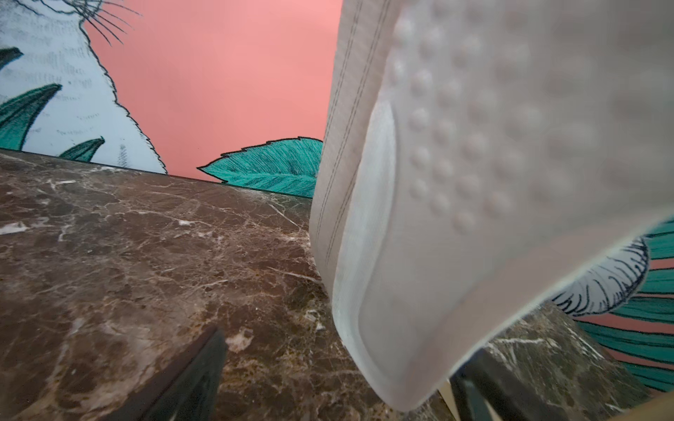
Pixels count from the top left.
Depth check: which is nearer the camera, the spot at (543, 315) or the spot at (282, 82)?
the spot at (282, 82)
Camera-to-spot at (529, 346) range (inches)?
10.0 inches
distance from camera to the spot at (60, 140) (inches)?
9.1 inches
